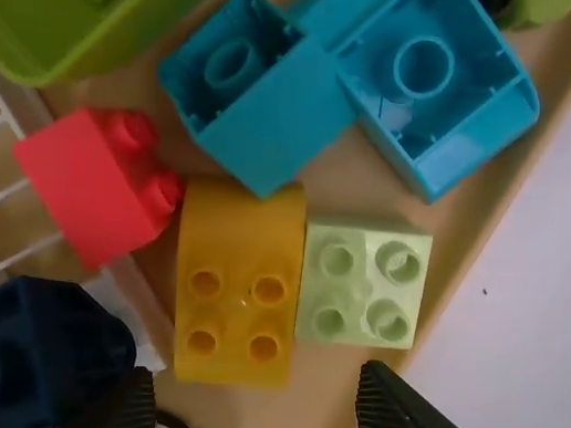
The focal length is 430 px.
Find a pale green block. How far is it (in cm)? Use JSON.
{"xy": [365, 284], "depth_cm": 11.2}
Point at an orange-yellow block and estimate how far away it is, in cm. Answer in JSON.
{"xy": [234, 311], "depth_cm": 11.3}
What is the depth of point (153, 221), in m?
0.098
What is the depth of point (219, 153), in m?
0.096
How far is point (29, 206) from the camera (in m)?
0.130
